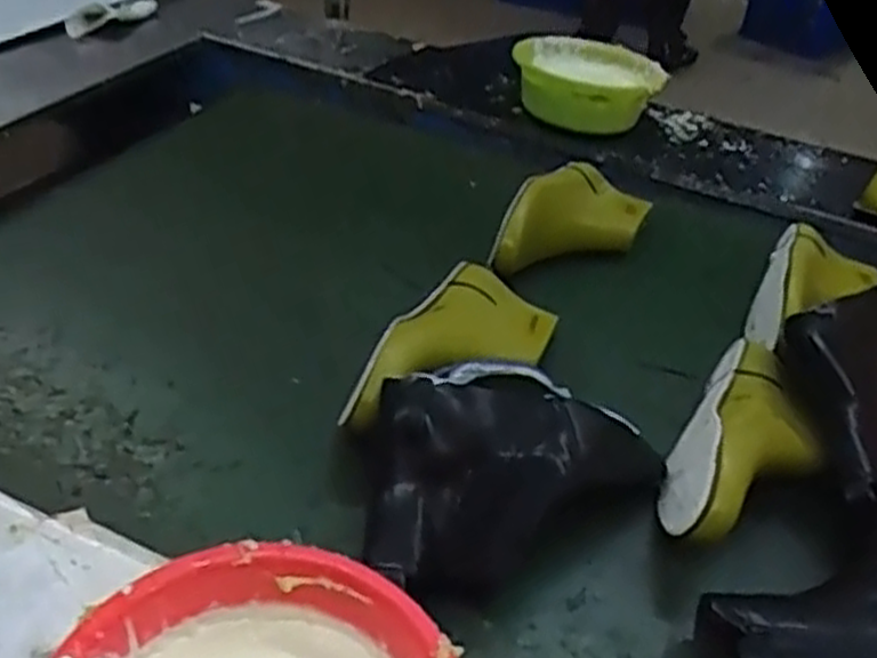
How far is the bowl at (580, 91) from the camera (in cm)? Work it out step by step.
Edge pixels: (511, 54), (666, 83)
True size ~ 20.7 cm
Apparent size = sqrt((666 - 511)**2 + (83 - 54)**2) = 158 px
Focal length ~ 880 px
Distance from the camera = focal length * true size / apparent size = 880 * 20.7 / 158 = 115.3 cm
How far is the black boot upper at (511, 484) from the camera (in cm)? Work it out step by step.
Edge pixels: (374, 478), (662, 477)
True size ~ 20.0 cm
Apparent size = sqrt((662 - 374)**2 + (478 - 477)**2) = 288 px
Distance from the camera = focal length * true size / apparent size = 880 * 20.0 / 288 = 61.1 cm
